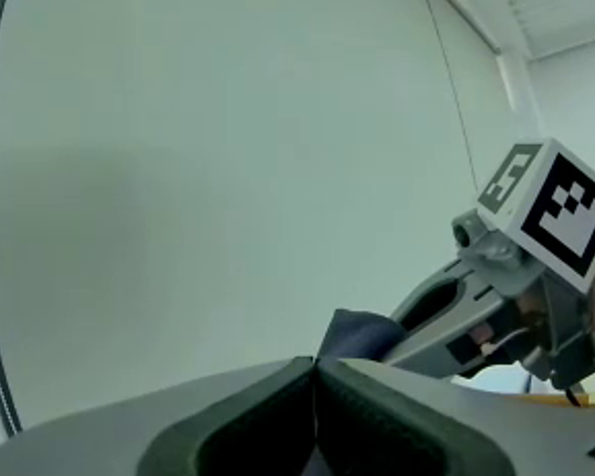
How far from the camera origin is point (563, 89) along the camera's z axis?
8.470 ft

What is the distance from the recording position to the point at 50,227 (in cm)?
37.3

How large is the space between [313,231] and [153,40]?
0.500m

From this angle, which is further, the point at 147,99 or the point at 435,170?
the point at 435,170

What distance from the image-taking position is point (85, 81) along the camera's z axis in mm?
404

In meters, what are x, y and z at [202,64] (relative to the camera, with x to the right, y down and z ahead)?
(-0.188, -0.333, 0.538)

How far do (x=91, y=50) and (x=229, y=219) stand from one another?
1.239 ft

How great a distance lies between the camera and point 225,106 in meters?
0.564

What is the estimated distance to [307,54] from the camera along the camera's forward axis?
28.48 inches

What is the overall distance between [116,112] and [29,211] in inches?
7.92

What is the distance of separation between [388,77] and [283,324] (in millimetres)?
883

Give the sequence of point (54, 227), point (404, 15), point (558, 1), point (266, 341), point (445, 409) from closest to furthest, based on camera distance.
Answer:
point (445, 409) < point (54, 227) < point (266, 341) < point (404, 15) < point (558, 1)

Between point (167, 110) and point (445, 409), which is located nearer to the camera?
point (445, 409)

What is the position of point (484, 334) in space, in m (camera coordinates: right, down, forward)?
(0.114, 0.061, 0.170)

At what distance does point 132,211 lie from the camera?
0.448 metres

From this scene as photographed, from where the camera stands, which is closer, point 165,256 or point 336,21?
point 165,256

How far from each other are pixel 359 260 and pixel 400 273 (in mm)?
185

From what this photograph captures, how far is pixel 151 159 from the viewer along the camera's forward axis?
470 mm

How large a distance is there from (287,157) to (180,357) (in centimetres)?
43.8

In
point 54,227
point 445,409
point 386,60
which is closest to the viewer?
point 445,409

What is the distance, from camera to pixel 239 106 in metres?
0.585

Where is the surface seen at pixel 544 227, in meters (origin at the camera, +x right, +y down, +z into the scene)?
(0.136, -0.003, 0.144)

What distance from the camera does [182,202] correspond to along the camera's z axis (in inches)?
19.64
